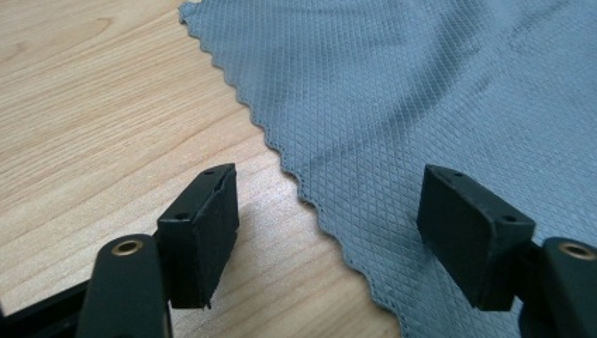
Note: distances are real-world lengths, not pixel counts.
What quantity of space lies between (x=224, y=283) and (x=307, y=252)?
0.093 ft

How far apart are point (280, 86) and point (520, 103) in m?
0.108

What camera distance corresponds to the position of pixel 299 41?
0.510ft

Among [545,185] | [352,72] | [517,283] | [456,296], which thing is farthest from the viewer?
[352,72]

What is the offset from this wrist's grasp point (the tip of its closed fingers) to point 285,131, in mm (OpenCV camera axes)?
(-15, -23, 13)

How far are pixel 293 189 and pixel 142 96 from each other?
0.269 feet

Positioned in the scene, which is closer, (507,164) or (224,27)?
(507,164)

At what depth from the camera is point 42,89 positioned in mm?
138

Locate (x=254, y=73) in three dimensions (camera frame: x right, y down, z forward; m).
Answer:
(-0.021, -0.045, 0.144)

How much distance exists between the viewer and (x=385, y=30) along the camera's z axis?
0.160 m

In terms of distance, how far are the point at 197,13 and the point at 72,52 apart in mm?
66

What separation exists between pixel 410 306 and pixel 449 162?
5.7 centimetres

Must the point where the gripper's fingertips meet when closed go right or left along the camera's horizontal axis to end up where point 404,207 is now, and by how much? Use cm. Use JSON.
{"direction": "right", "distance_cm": 2.9}

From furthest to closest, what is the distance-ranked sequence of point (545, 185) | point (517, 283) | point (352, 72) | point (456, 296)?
point (352, 72) → point (545, 185) → point (456, 296) → point (517, 283)

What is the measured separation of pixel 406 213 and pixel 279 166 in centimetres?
5.0

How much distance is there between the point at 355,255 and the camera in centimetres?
10.1

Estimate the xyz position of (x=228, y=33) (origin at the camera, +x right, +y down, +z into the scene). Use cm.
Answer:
(-3.6, -7.1, 15.9)

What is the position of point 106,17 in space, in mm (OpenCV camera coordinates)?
(-105, -83, 165)

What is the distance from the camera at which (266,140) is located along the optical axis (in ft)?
0.409

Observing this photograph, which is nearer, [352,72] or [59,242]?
[59,242]

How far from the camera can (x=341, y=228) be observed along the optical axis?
0.106m

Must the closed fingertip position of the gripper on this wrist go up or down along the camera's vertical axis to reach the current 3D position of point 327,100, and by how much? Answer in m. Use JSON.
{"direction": "up", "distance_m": 0.038}

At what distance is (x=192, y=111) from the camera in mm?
132

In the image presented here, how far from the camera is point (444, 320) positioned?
0.298ft

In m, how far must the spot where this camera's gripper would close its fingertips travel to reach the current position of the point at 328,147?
0.019

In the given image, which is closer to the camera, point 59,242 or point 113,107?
point 59,242

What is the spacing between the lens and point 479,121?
13.0 cm
